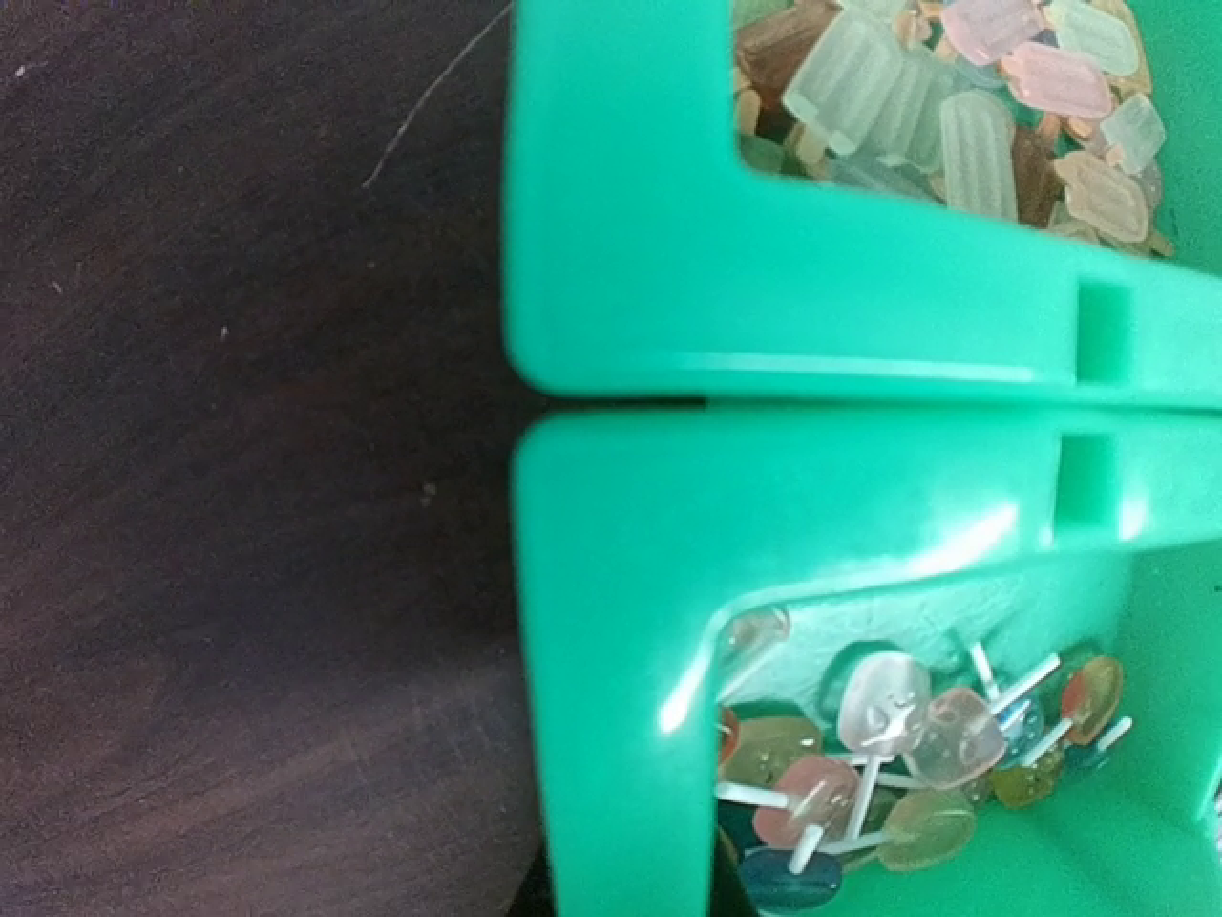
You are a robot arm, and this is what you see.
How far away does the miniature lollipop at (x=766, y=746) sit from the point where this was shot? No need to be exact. Approximately 118 mm.
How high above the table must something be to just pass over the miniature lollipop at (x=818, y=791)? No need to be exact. Approximately 23 mm.
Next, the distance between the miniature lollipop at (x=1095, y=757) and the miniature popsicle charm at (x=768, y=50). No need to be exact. Approximately 189 mm.
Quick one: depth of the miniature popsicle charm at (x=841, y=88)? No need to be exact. Approximately 97 mm.
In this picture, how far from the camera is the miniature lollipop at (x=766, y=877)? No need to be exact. Approximately 113 mm.
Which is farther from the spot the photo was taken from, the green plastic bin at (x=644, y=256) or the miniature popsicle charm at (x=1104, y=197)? The miniature popsicle charm.
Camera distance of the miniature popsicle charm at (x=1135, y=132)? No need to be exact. Approximately 104 mm.
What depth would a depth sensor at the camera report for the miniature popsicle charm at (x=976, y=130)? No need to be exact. Approximately 102 mm.
